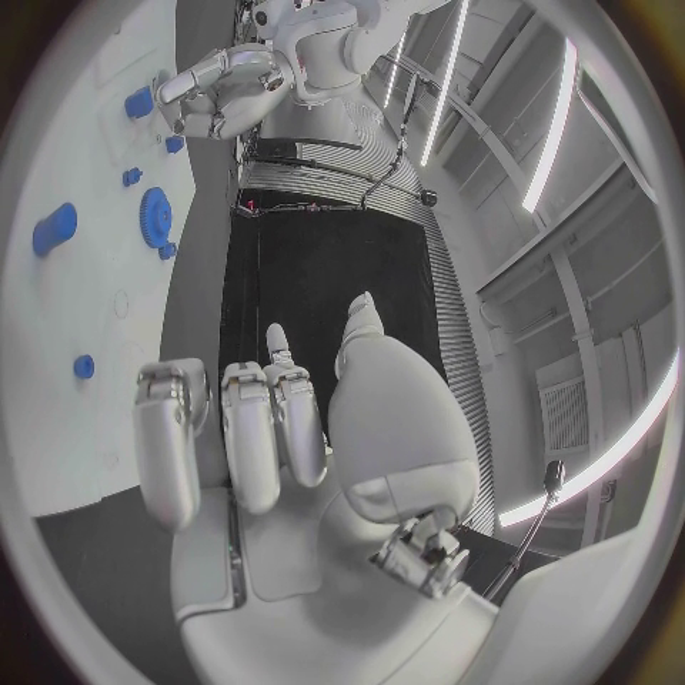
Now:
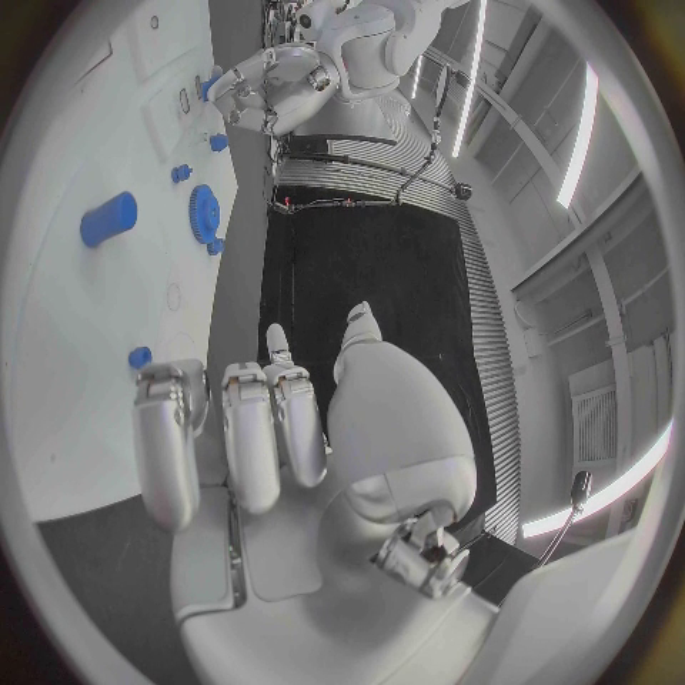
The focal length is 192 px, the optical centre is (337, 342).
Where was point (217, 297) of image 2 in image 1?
[170, 303]
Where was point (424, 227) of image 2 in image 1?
[390, 232]
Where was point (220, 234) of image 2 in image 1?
[172, 238]
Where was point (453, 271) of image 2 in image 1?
[418, 275]
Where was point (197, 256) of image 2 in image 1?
[148, 261]
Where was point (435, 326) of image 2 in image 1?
[401, 329]
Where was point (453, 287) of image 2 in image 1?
[418, 291]
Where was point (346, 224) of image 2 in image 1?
[311, 229]
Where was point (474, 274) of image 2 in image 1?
[440, 278]
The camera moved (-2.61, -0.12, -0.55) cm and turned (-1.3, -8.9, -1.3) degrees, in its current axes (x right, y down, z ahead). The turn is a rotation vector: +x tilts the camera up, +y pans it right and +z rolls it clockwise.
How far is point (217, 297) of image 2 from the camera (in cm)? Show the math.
In image 1: (170, 303)
Lens distortion: too large to triangulate
Estimated depth ≈ 27.6 cm
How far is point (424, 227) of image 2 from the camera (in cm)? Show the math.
In image 1: (390, 232)
Lens distortion: too large to triangulate
Estimated depth ≈ 116.5 cm
